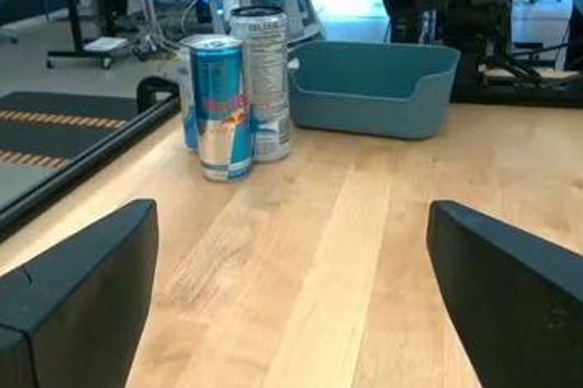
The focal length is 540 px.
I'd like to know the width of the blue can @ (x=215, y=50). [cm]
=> Maybe 5.3 cm.
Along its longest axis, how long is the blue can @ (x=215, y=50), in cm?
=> 15.2 cm or so.
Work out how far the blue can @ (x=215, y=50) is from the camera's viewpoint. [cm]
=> It's roughly 52.5 cm from the lens.
